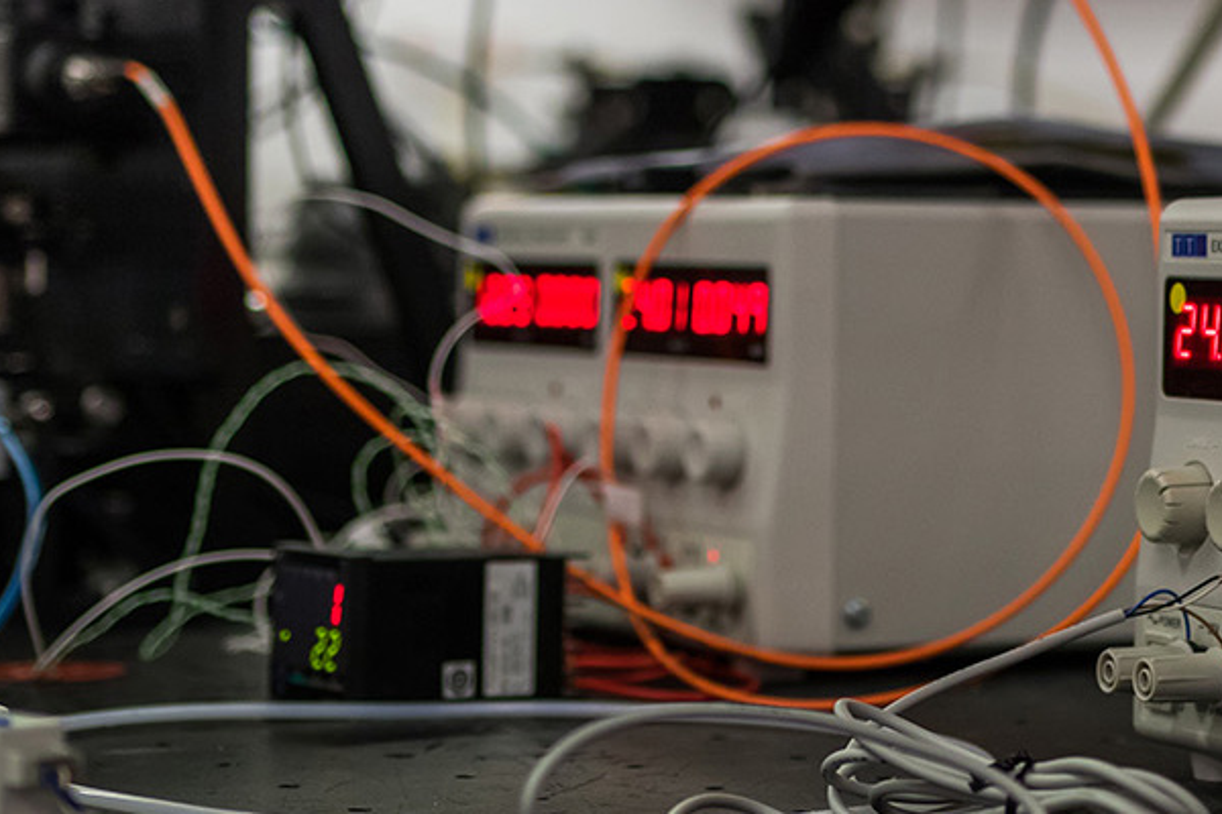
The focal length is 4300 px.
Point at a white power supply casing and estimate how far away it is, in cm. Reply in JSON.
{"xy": [831, 401], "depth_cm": 155.0}
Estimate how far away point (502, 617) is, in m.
1.500
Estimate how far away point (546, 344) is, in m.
1.666
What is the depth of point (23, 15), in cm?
168.4
